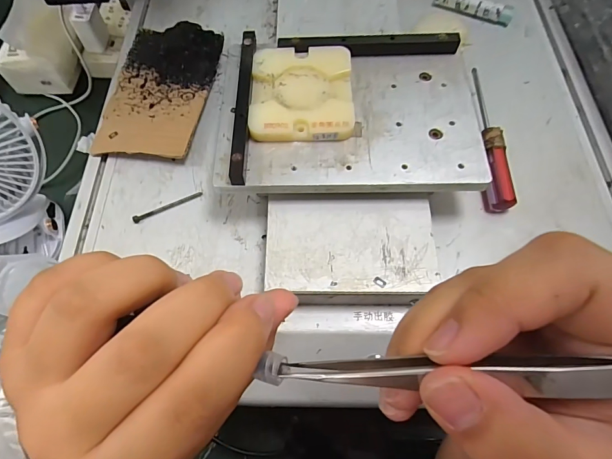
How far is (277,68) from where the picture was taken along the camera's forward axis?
1.009ft

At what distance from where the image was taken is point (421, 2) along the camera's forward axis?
42.8 centimetres

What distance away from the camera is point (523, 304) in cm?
9.1

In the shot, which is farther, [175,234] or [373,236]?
[175,234]

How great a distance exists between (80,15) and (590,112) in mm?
639

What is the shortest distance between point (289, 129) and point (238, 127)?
3.7 cm

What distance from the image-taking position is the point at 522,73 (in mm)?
372

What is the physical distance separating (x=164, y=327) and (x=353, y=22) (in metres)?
0.374

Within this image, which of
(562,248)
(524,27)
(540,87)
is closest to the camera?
(562,248)

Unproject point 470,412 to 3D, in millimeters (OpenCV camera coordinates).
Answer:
(41, 46, 91)

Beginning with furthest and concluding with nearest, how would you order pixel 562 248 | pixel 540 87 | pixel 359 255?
pixel 540 87
pixel 359 255
pixel 562 248

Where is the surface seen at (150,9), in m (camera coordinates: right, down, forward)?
(-0.179, -0.250, 0.427)

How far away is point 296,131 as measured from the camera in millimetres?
279

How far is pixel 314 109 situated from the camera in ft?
0.940

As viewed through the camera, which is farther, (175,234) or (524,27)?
(524,27)

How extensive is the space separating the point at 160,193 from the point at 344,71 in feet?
0.597

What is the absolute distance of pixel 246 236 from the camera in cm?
29.1

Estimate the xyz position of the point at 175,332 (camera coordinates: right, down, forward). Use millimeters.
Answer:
(-37, 29, 102)

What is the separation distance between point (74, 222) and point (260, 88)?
0.620 feet

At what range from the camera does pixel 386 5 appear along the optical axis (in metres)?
0.390

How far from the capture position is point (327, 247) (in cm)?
26.1

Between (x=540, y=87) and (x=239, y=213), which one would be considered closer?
(x=239, y=213)

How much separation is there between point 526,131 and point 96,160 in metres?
0.384
